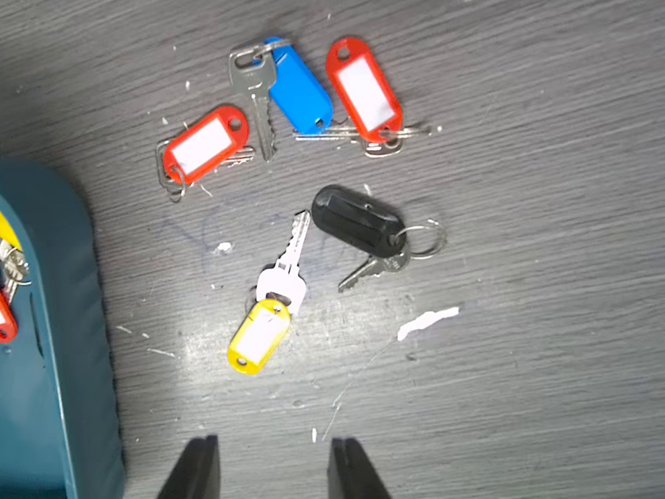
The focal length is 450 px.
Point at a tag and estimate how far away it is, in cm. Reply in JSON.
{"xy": [356, 76], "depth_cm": 21.1}
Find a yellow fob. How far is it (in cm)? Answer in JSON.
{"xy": [267, 323], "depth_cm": 24.6}
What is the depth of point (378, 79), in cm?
21.0
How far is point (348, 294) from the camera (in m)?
0.24
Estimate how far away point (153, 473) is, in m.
0.29
